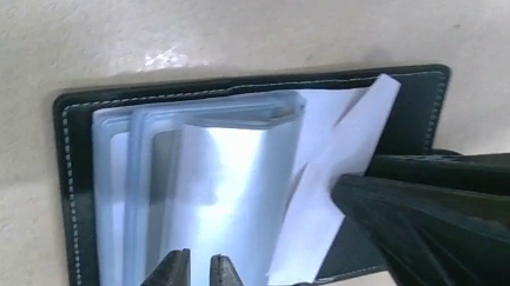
How far do I need to slide sideways to line up with the card holder at pixel 352,260?
=> right by 0.068 m
How far is it, along the gripper's heading, from the fingertips to the card holder at pixel 352,260?
=> 0.052 m
